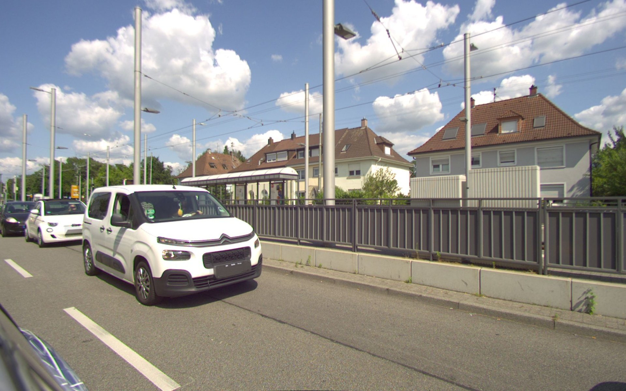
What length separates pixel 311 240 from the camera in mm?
6639

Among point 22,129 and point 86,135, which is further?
point 22,129

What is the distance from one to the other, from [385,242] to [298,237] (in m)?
2.01

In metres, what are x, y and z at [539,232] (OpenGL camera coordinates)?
(2.96, -0.48, -4.16)

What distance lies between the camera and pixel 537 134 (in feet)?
84.6

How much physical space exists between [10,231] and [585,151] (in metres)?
34.3

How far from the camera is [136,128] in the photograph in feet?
42.7

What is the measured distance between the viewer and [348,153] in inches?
1508

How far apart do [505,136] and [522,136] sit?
4.05 feet

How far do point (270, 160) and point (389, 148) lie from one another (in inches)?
675

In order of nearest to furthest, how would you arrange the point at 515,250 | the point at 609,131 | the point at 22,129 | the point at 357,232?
the point at 515,250, the point at 357,232, the point at 609,131, the point at 22,129

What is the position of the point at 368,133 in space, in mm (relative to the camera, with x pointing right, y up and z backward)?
(7513, 7301, -40286)

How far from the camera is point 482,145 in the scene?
27.6 m

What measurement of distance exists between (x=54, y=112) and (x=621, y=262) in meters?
28.9

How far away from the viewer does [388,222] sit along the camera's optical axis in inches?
218

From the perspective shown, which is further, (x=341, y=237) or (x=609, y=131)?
(x=609, y=131)

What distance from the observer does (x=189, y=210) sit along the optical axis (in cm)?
665

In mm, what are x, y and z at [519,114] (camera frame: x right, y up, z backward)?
(17592, 6472, -27069)

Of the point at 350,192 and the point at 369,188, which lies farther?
the point at 350,192

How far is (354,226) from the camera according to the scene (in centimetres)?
595

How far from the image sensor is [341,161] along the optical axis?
3736 cm

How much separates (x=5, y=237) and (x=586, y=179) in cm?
3445

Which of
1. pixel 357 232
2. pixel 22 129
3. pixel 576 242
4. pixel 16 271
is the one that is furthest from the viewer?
pixel 22 129
